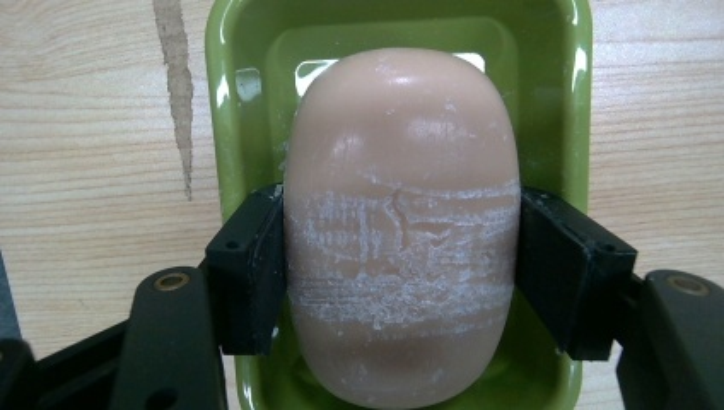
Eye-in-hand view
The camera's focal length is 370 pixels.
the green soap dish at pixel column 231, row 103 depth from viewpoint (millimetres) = 88
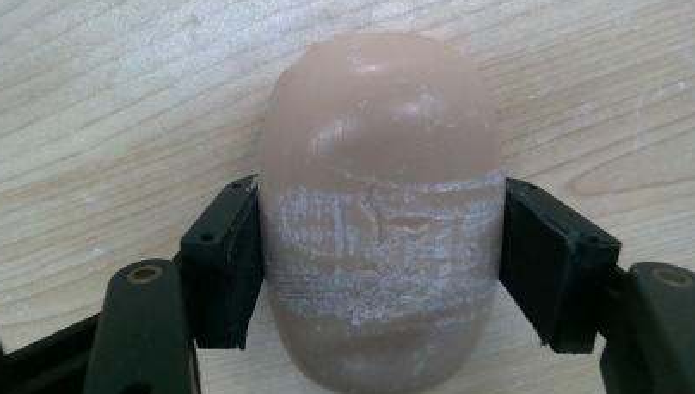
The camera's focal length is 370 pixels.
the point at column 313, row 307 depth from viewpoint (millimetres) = 82
